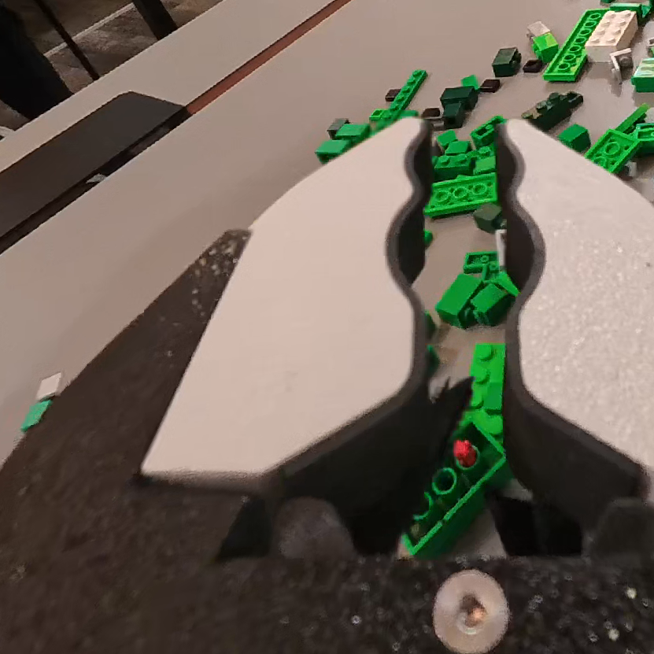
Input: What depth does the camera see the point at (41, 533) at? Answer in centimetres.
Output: 7.1 cm.
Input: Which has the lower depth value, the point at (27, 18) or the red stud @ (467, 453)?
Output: The red stud @ (467, 453).
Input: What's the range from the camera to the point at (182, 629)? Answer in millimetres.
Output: 59 mm.
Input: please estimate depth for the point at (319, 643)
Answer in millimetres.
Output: 56 mm.
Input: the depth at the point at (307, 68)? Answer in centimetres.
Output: 39.7 cm.
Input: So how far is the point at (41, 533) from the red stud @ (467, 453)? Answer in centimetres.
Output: 11.4 cm.
